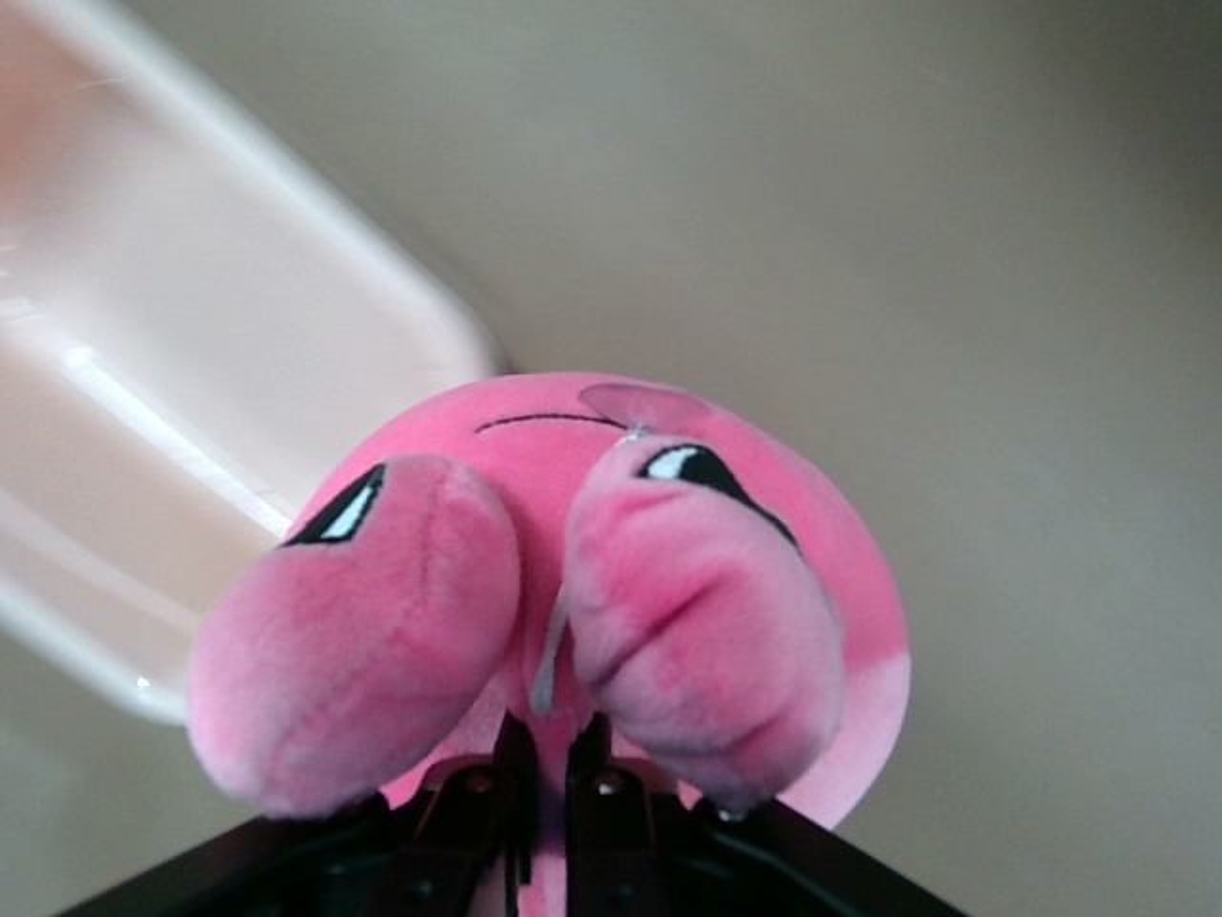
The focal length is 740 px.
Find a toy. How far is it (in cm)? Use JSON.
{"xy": [548, 549], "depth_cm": 14.3}
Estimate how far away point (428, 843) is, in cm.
10.1
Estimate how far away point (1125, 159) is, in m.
0.406
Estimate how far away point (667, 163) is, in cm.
41.3
